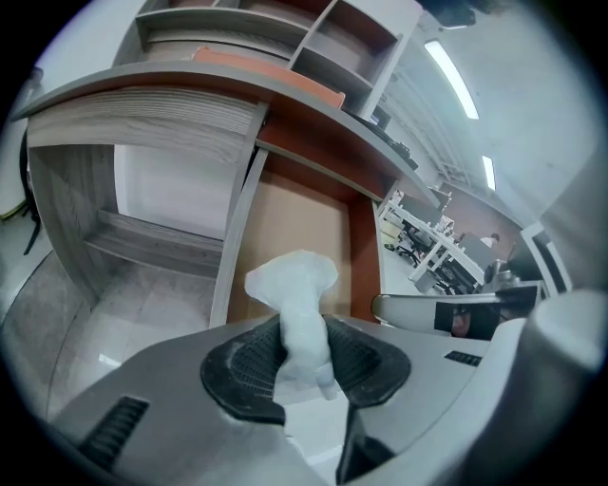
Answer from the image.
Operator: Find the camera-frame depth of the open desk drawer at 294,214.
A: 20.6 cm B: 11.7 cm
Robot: A
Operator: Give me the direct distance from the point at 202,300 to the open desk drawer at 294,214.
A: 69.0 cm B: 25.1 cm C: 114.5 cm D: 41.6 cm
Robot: A
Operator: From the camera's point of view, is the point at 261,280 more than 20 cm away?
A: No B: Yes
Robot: A
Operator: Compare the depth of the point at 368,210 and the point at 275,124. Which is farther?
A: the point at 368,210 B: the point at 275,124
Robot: A
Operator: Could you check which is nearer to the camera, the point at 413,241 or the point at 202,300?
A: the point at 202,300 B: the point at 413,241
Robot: A
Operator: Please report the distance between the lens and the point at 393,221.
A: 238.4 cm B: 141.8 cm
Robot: A
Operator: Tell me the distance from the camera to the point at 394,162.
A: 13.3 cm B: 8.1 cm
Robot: A
